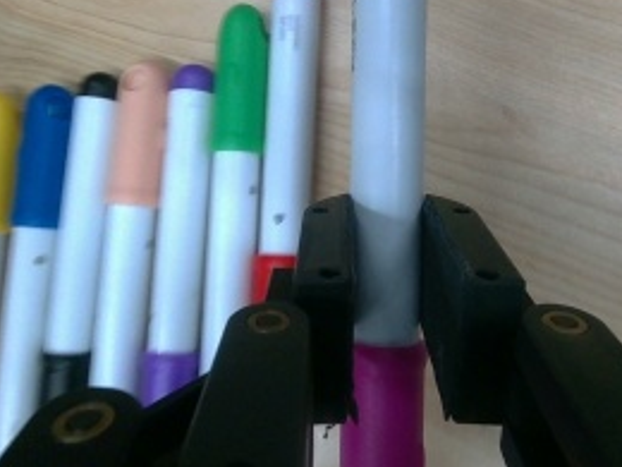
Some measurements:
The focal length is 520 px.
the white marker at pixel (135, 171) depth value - 161 millimeters
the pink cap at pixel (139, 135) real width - 15 millimeters
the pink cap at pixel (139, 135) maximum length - 46 millimeters
